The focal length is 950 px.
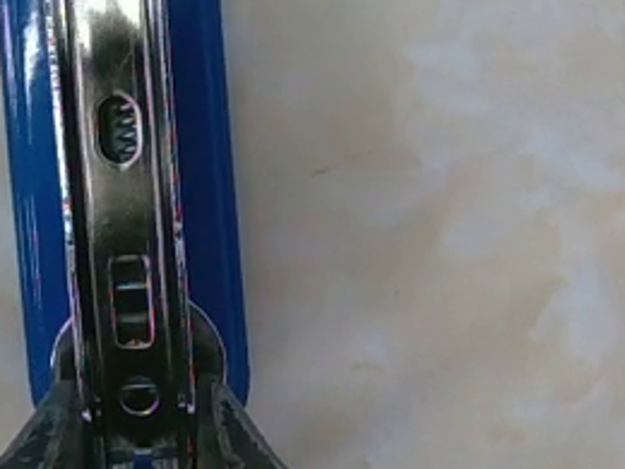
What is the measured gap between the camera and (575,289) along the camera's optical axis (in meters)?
0.192

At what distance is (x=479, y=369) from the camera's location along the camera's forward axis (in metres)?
0.187

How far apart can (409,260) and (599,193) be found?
1.61 inches

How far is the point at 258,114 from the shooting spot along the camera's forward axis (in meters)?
0.163

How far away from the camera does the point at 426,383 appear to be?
183 millimetres

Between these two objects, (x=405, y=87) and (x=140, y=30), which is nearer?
(x=140, y=30)

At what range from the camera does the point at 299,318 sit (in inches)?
6.75

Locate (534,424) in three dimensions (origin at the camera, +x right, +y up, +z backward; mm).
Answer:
(43, -38, -194)

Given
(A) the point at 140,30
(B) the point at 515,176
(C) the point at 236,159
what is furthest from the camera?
(B) the point at 515,176

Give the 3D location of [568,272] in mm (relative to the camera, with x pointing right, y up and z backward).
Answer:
(49, -8, -191)

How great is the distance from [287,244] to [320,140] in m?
0.019

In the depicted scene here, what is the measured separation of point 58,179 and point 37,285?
0.058 feet

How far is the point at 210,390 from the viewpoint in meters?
0.134

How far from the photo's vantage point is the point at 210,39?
0.147 metres

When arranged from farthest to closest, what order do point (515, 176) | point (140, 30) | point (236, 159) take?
1. point (515, 176)
2. point (236, 159)
3. point (140, 30)

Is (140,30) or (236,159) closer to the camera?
(140,30)

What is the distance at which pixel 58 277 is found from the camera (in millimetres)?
141

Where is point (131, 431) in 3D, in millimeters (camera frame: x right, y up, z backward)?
(-26, -28, -130)

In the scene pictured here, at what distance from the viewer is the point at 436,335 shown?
0.598 feet

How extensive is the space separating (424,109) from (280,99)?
0.027 metres

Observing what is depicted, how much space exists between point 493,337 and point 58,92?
0.332 feet
